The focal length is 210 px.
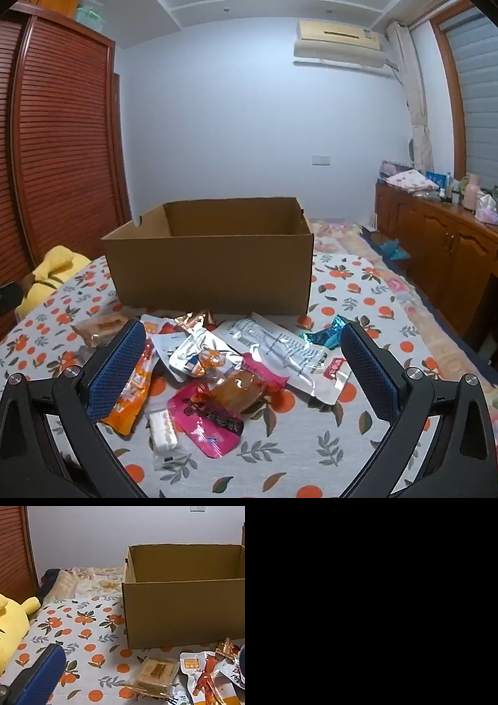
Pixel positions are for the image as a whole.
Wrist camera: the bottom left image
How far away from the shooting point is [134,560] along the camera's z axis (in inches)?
20.10

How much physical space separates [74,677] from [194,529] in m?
2.182

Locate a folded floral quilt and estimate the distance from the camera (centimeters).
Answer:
[94,577], 139.4 centimeters

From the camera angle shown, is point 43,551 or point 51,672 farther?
point 43,551

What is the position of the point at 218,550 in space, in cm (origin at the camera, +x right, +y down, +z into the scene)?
(24.7, -14.1, 48.3)

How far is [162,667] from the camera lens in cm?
27.5

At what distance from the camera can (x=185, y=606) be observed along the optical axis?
12.01 inches

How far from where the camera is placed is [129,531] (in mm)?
2098

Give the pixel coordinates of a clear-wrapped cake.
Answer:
(157,671)

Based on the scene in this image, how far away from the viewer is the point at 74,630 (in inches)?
16.39

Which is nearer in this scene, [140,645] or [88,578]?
[140,645]

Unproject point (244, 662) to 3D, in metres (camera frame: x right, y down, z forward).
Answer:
(0.063, 0.032, 0.095)

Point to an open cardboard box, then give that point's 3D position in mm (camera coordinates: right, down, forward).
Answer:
(206, 611), at (131, 11, 309)

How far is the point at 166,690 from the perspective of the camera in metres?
0.226

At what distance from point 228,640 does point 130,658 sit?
0.531 ft

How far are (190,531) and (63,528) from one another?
138.4 centimetres

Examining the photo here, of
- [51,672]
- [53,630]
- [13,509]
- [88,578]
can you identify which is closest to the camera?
[51,672]

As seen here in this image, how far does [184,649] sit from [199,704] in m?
0.128

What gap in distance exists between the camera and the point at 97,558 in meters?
2.237

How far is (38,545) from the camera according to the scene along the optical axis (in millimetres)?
2151
